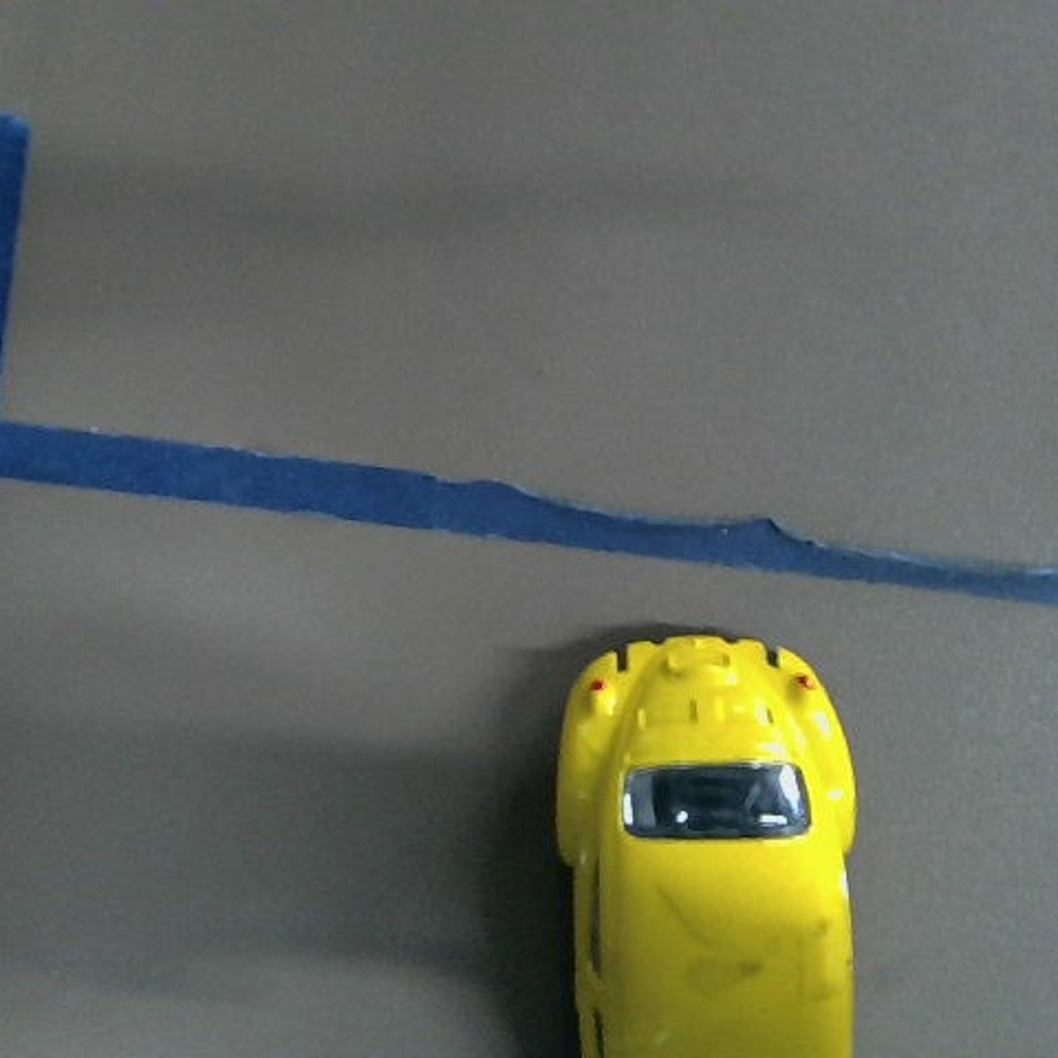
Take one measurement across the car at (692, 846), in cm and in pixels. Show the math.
Physical size ≈ 4.3 cm
Edges: (558, 846), (849, 846)
Apparent size = 849 - 558 = 291 px
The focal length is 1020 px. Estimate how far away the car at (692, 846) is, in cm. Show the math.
Distance from the camera = focal length · physical size / apparent size = 1020 · 4.3 / 291 = 15.1 cm
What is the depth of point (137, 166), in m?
0.18
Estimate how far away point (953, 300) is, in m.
0.18
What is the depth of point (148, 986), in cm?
17.8
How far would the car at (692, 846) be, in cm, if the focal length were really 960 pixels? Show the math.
Distance from the camera = focal length · physical size / apparent size = 960 · 4.3 / 291 = 14.2 cm
